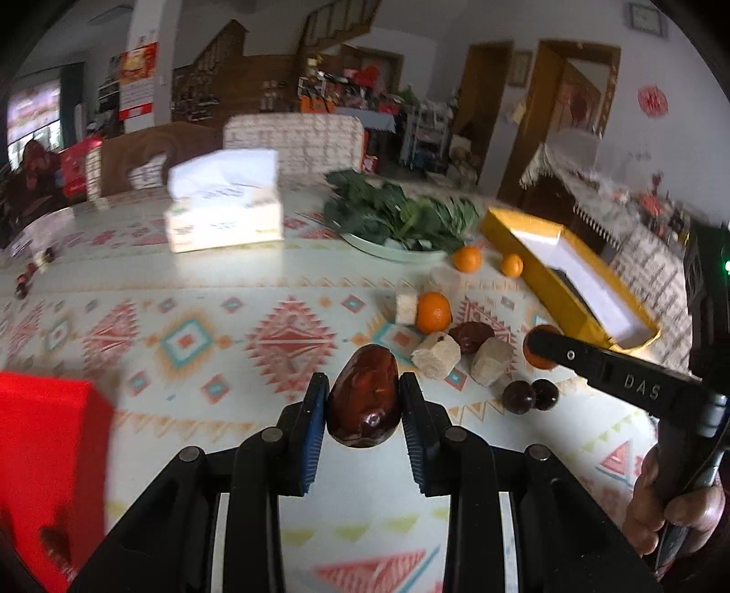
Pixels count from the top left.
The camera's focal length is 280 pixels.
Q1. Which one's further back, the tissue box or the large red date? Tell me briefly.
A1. Looks like the tissue box.

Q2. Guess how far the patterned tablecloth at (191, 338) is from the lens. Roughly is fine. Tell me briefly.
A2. Somewhere near 0.20 metres.

